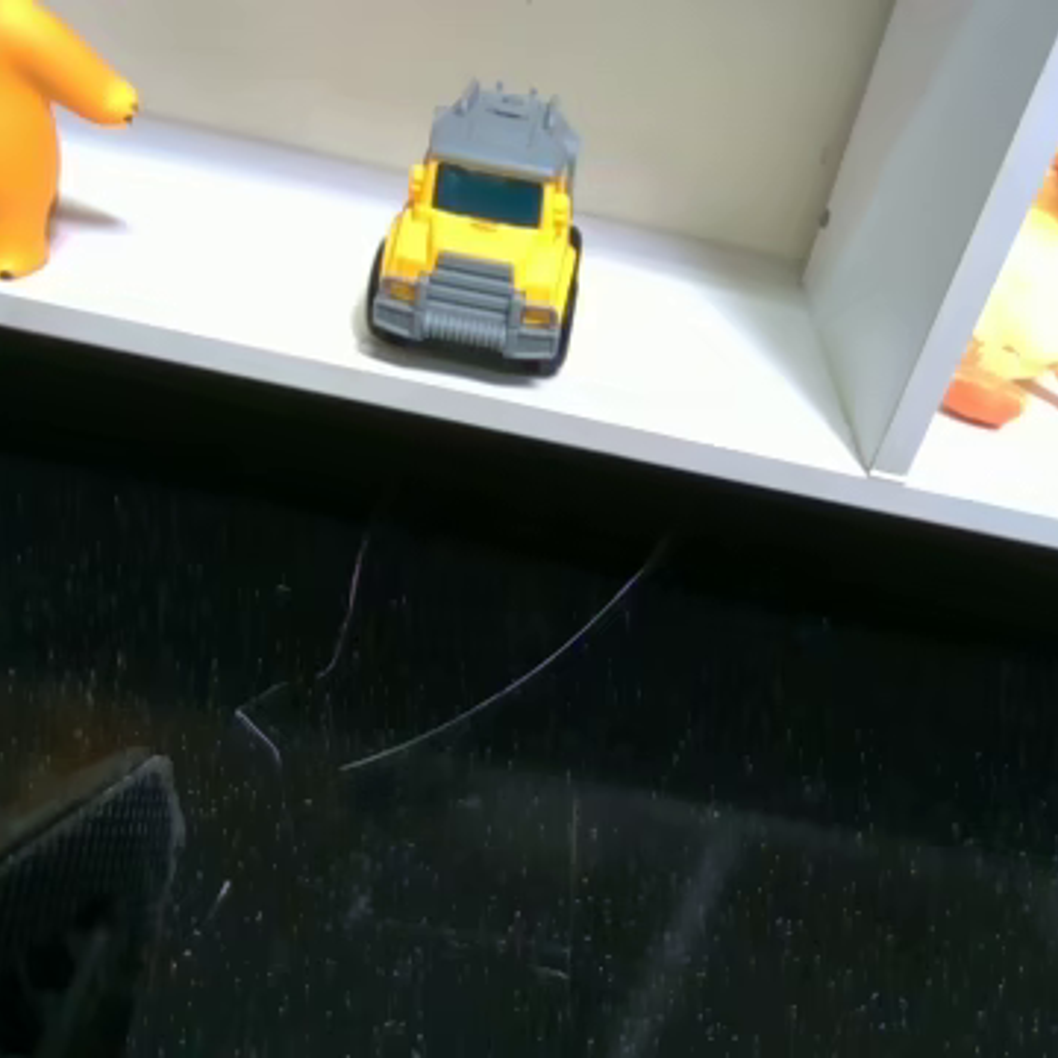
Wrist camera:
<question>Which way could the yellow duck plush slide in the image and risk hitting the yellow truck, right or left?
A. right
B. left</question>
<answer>B</answer>
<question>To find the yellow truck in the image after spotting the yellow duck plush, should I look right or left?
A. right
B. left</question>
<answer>B</answer>
